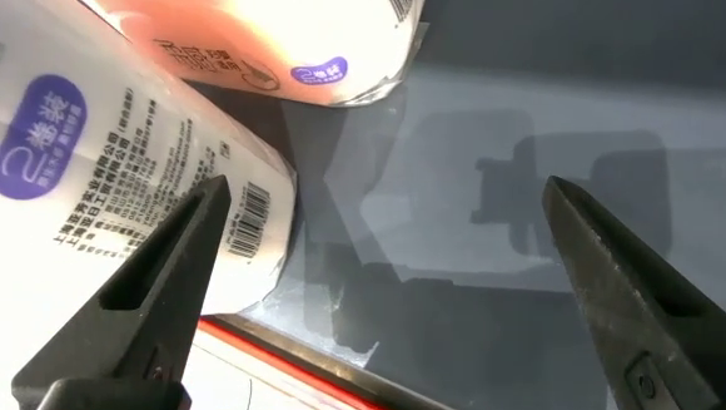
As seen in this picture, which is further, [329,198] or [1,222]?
[329,198]

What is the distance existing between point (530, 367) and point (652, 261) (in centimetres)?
6.4

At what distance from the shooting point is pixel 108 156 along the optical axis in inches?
3.85

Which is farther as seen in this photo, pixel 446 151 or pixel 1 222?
pixel 446 151

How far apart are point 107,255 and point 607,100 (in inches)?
7.10

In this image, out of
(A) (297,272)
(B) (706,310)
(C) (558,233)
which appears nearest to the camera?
(B) (706,310)

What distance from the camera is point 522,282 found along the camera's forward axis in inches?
5.72

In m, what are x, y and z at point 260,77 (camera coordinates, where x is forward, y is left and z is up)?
(0.184, 0.046, 0.058)

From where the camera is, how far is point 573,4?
17.9cm

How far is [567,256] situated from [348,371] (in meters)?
0.089

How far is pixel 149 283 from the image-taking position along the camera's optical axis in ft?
0.293

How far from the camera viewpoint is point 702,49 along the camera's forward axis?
157 millimetres

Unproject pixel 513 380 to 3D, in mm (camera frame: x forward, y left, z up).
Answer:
(136, -49, -58)

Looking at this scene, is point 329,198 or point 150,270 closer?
point 150,270

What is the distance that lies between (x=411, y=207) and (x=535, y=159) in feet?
0.167

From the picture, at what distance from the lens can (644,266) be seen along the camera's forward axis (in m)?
0.088

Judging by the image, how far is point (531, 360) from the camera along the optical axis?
136 mm

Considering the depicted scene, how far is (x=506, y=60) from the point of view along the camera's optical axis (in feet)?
0.587

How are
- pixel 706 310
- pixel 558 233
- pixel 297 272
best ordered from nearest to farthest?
pixel 706 310 < pixel 558 233 < pixel 297 272

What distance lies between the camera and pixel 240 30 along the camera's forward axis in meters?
0.154

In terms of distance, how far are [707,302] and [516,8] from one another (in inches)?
5.98

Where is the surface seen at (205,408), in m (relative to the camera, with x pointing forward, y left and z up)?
(0.173, 0.067, -0.087)

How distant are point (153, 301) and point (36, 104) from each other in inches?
1.91
